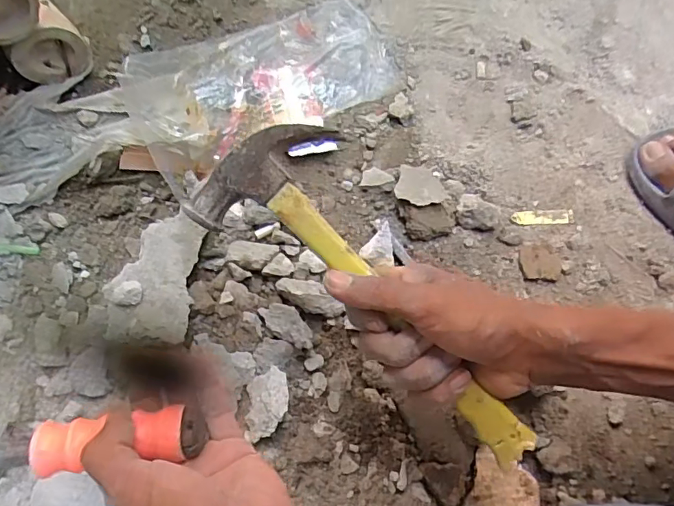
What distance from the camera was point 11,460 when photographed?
29.9 cm

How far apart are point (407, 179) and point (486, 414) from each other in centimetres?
25.2

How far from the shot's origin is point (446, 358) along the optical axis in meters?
0.304

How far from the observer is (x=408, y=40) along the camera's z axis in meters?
0.574

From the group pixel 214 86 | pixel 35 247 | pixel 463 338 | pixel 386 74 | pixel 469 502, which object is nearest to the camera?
pixel 463 338

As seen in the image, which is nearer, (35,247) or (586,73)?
(35,247)

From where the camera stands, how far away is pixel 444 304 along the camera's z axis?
0.944 feet

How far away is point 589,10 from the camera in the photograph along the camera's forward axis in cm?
59.1

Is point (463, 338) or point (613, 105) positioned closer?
point (463, 338)

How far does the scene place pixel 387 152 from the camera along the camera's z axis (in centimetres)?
52.8

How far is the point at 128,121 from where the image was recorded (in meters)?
0.514

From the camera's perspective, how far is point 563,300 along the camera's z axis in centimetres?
47.4

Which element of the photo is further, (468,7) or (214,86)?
(468,7)

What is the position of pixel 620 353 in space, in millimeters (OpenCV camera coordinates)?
(169, 60, 294)

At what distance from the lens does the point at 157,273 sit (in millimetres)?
422

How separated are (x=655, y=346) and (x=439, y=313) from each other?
5.28 inches

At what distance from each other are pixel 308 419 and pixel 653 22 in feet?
1.988

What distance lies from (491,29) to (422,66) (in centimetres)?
9.4

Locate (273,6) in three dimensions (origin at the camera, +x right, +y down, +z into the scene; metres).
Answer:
(-0.076, -0.295, 0.589)

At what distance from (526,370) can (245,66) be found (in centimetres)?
40.1

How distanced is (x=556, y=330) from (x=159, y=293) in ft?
1.005

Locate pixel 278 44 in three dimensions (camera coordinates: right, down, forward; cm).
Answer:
(-6.3, -22.5, 53.2)

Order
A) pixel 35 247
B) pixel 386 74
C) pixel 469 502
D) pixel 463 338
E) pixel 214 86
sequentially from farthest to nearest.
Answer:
1. pixel 386 74
2. pixel 214 86
3. pixel 35 247
4. pixel 469 502
5. pixel 463 338
